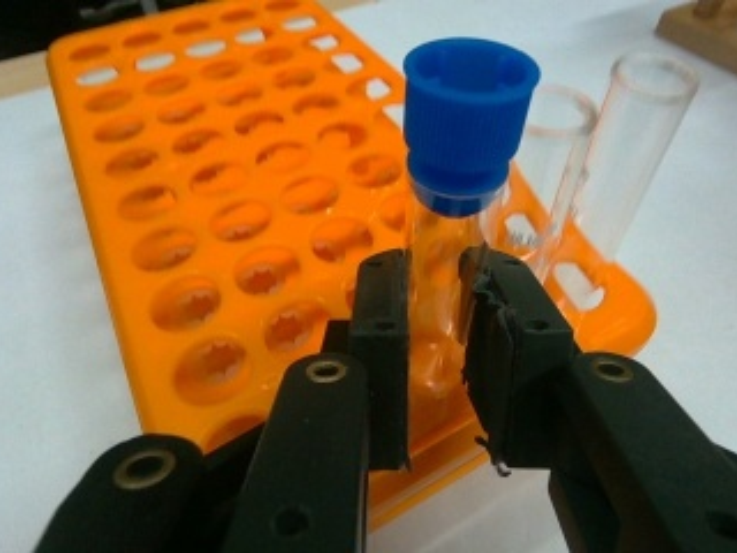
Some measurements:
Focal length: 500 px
The z-distance from the camera to the orange tube rack at (224, 231) is 5.9 in.
The camera depth at the blue-capped test tube at (457, 173) is 2.2 in.
The camera depth at the spot at pixel (102, 160) is 6.8 in.
The distance from the blue-capped test tube at (457, 173) to the spot at pixel (422, 344) is 1.5 in.
The camera depth at the spot at pixel (162, 171) is 6.6 in.
The spot at pixel (252, 358) has a depth from the camera of 4.7 in.
